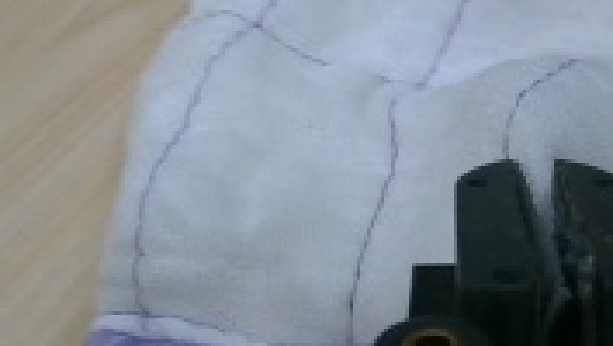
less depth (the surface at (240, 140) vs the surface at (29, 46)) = the surface at (240, 140)
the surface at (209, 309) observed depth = 13.6 cm
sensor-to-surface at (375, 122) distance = 16.9 cm
